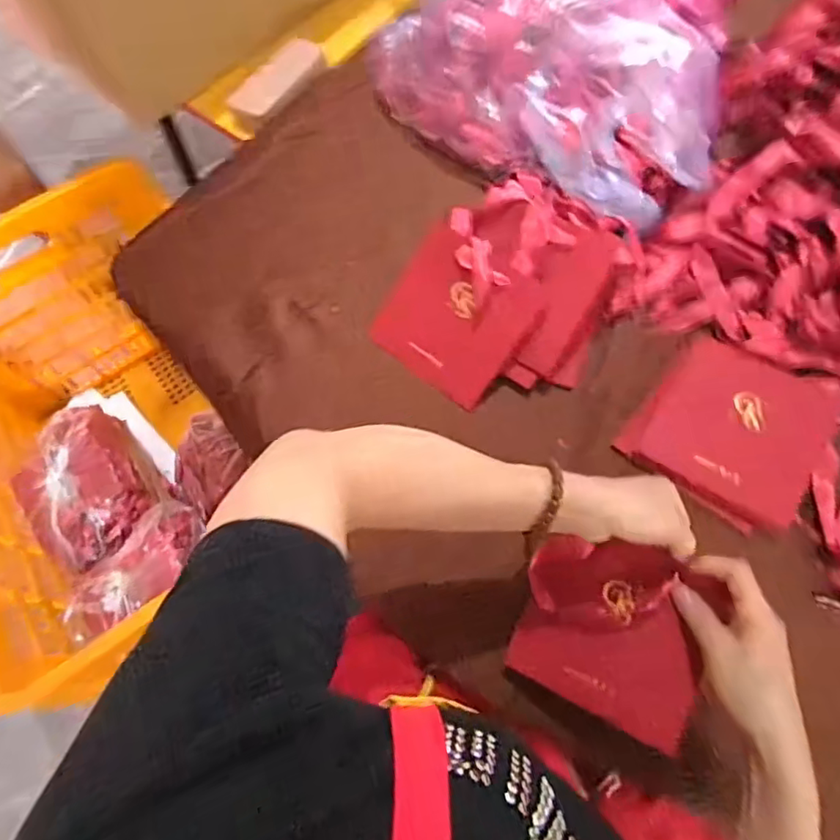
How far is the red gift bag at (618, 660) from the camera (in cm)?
45.4
